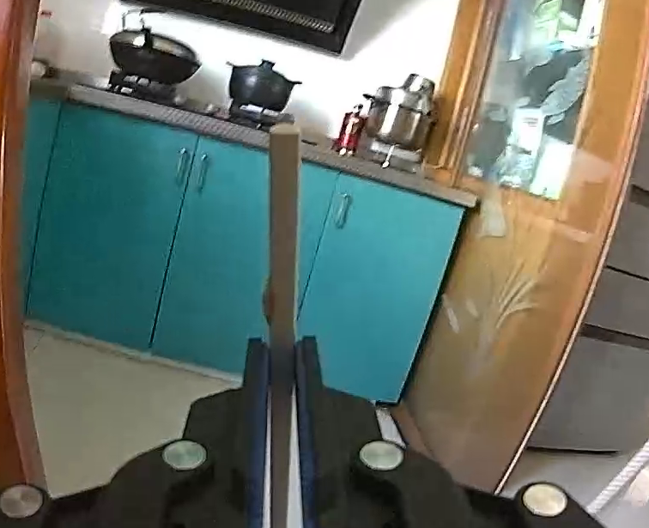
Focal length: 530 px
Input: Seen from the camera, which is farther off, the point at column 353, row 267 or the point at column 547, row 335? Reply in plain English.
Output: the point at column 353, row 267
Input: The point at column 184, row 291 vs the point at column 509, row 411: is the first one nearer the camera?
Output: No.
Input: How far is the point at column 30, row 315 from me, looking through this camera, in m? Reply in plain English.
Output: Estimated at 1.48 m.
Input: Along the optical axis, what's the offset from the point at column 538, row 245 to the point at column 184, row 17, in m? Reply in plain English.
Output: Around 0.49 m deeper.
Input: Calculate the distance from the point at column 184, row 17 to the point at column 547, row 335. [m] Reply in plain English.
Output: The distance is about 1.58 m.
